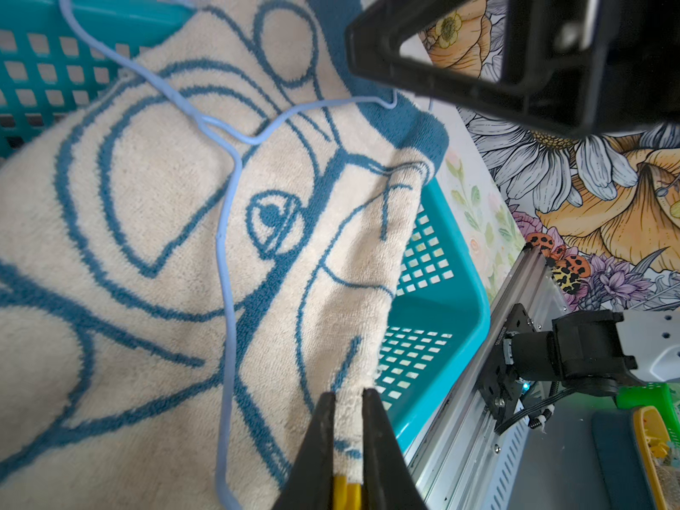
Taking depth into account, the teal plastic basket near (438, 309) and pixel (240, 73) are 9.2 in apart.
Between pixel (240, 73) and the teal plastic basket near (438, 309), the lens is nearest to pixel (240, 73).
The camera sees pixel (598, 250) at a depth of 22.1 in.
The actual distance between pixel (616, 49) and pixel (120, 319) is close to 6.9 in.
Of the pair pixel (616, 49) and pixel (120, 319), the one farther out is pixel (120, 319).
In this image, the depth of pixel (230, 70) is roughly 6.1 in.
